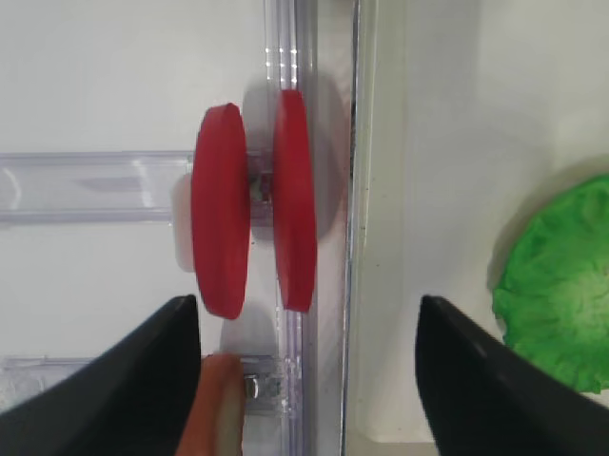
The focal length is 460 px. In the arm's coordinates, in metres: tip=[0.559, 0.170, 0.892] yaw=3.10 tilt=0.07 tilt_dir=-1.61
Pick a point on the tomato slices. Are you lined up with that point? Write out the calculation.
Tomato slices: pixel (220, 222)
Where the gripper would land: (307, 267)
Error right in the picture ≈ -0.028 m
Error up in the picture ≈ 0.014 m
Picture right, in the arm's axes = (cos(yaw), sin(yaw)) = (cos(3.10), sin(3.10)) = (-0.999, 0.042)
Picture up, in the arm's axes = (-sin(yaw), cos(yaw)) = (-0.042, -0.999)
Move = error right × picture right + error up × picture up = -0.028 × (-0.999, 0.042) + 0.014 × (-0.042, -0.999) = (0.027, -0.015) m
Target = tip + move = (0.559, 0.170) + (0.027, -0.015) = (0.586, 0.155) m
Distance to move = √(0.027² + (-0.015)²) = 0.031 m
Lined up (within 0.02 m)? 0.031 ≥ 0.02, so no
